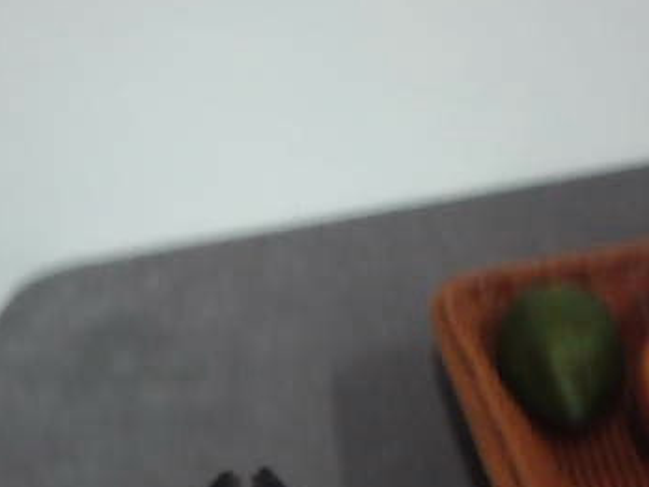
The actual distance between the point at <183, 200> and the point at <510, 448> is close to 47.8 centimeters.
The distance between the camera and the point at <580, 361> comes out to 38.9 centimeters.
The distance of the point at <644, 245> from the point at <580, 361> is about 10.4 centimeters.
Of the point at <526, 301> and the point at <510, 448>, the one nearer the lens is the point at <510, 448>.
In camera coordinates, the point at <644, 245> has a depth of 46.2 centimeters.
